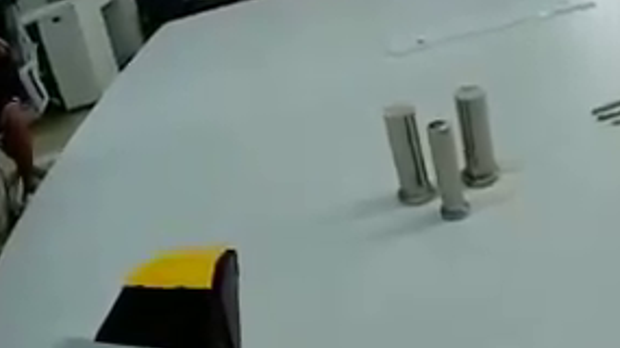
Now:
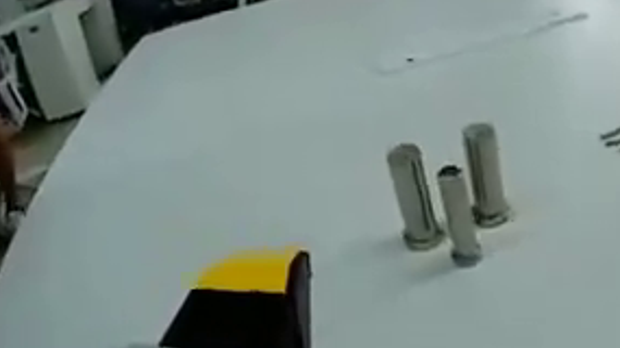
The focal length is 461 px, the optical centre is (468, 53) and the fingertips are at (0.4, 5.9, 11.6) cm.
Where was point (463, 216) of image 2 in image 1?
[451, 175]
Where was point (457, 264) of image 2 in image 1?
[445, 219]
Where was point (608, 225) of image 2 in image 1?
[593, 189]
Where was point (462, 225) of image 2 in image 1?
[450, 183]
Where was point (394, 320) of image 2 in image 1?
[382, 270]
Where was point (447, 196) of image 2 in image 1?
[436, 155]
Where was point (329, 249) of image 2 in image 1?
[327, 207]
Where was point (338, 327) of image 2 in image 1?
[328, 276]
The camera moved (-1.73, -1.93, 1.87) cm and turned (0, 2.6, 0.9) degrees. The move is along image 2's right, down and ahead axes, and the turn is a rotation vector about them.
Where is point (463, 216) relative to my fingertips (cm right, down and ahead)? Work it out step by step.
In image 1: (451, 175)
Lens distortion: too large to triangulate
Estimated depth: about 23.9 cm
Right of the camera: about -0.3 cm
Down from the camera: about 8.9 cm
Offset = (right, down, depth) - fingertips = (-0.3, 8.9, 23.9) - (0.4, 5.9, 11.6) = (-0.7, 3.0, 12.3) cm
Would the fingertips close on that exact spot? no
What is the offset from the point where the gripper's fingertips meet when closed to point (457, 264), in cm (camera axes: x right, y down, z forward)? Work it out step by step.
In image 1: (445, 219)
Lens distortion: too large to triangulate
Estimated depth: about 24.8 cm
Right of the camera: about -0.6 cm
Down from the camera: about 12.3 cm
Offset = (right, down, depth) - fingertips = (-0.6, 12.3, 24.8) - (0.4, 5.9, 11.6) = (-1.0, 6.4, 13.2) cm
Would the fingertips close on that exact spot? no
